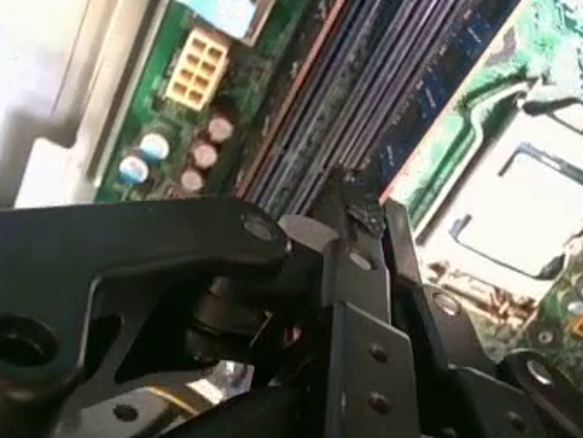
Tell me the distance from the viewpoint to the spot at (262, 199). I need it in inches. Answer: ~8.0 inches
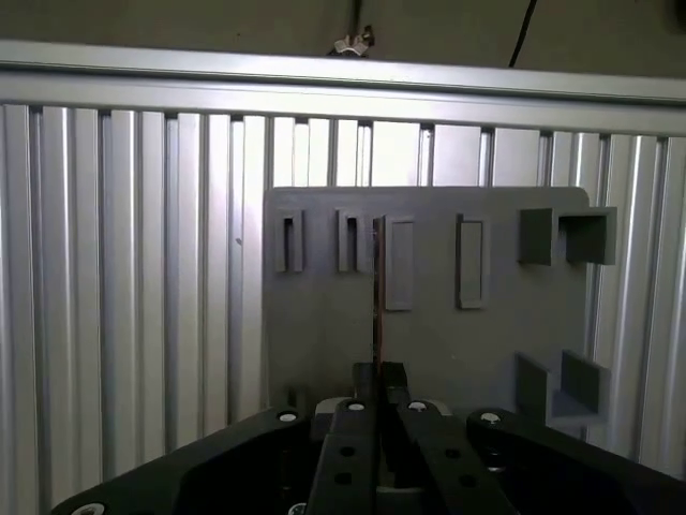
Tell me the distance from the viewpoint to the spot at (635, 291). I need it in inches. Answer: ~11.2 inches
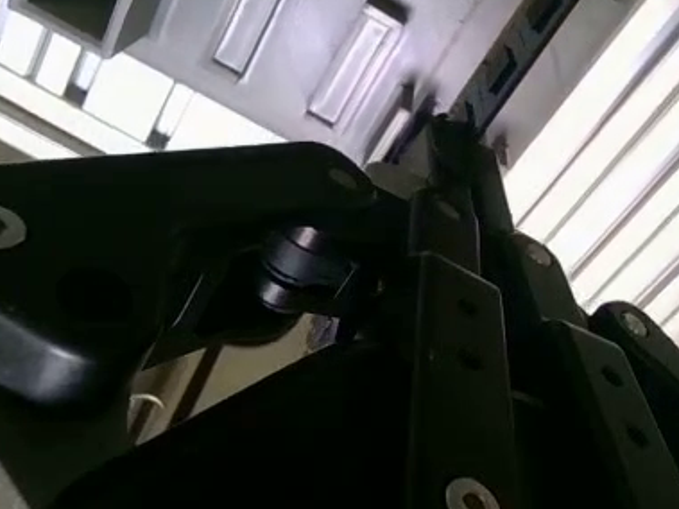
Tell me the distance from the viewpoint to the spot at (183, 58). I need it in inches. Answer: ~11.7 inches
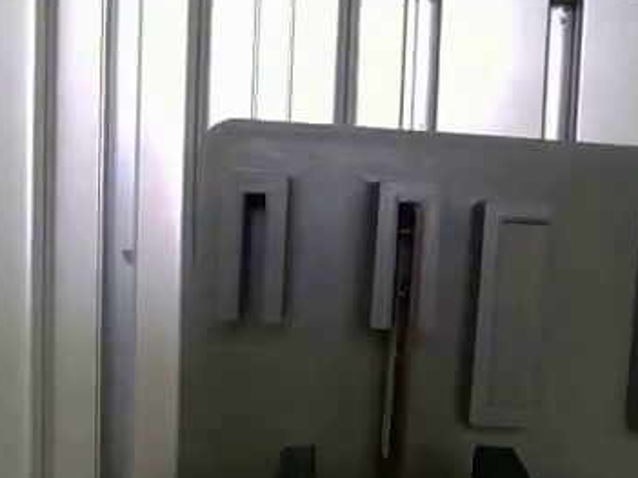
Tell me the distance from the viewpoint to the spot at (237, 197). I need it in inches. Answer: ~6.6 inches
